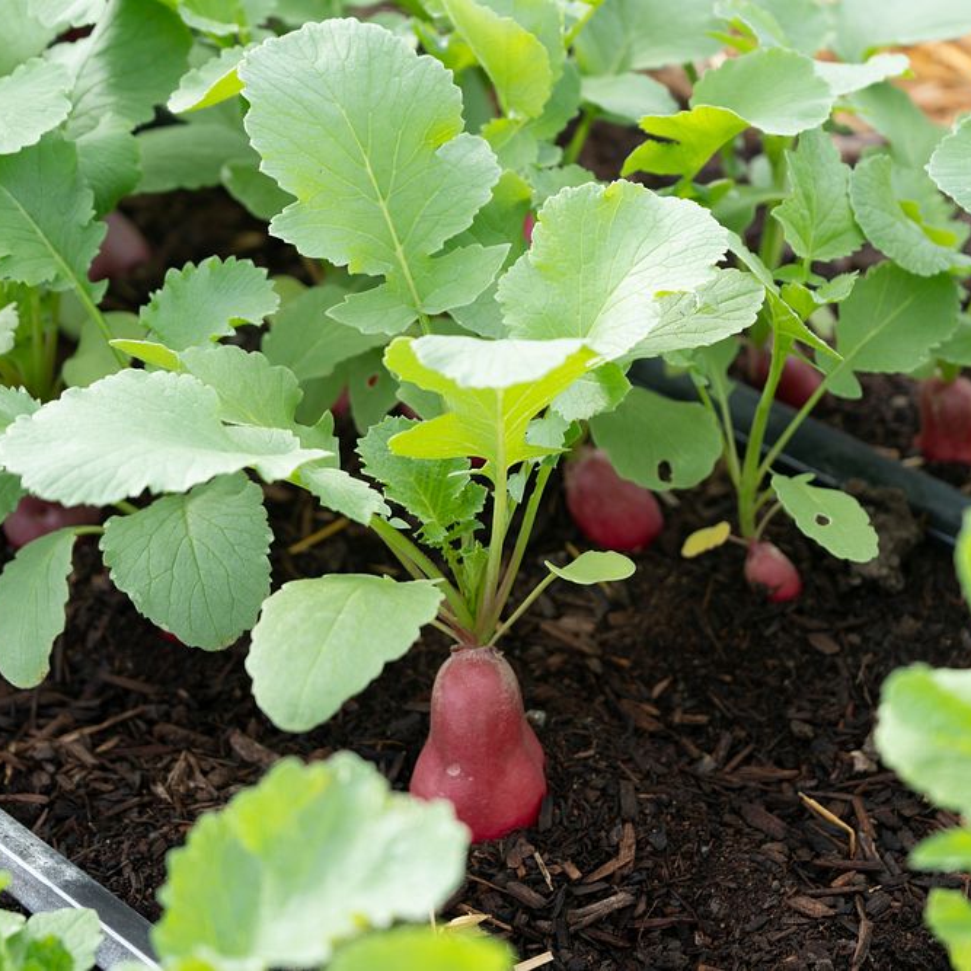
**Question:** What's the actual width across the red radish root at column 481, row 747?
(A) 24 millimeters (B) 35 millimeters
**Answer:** B

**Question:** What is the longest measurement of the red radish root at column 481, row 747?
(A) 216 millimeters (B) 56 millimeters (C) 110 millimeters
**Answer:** B

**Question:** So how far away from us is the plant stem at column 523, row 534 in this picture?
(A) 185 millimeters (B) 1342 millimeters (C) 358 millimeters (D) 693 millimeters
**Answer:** D

